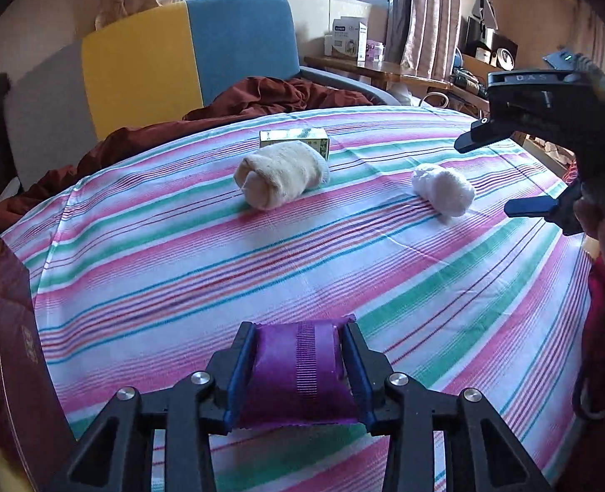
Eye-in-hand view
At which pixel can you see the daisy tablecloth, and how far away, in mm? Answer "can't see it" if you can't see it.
can't see it
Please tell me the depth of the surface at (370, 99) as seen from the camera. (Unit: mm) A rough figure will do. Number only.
593
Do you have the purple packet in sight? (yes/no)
Yes.
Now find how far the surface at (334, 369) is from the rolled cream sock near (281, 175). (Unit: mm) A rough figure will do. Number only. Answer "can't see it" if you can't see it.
138
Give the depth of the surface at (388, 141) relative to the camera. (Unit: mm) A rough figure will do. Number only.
321
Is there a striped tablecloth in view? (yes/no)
Yes.
